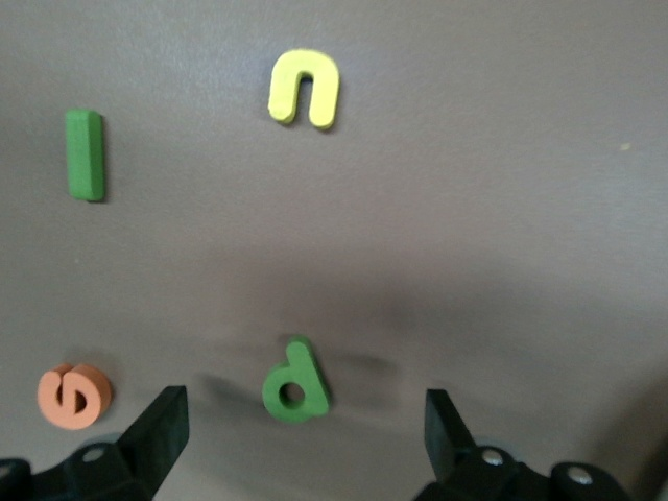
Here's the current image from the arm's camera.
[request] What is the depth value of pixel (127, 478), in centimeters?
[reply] Around 9.9 cm.
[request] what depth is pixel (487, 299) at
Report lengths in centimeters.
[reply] I'd say 15.8 cm.
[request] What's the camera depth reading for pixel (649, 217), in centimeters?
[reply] Its depth is about 15.1 cm.
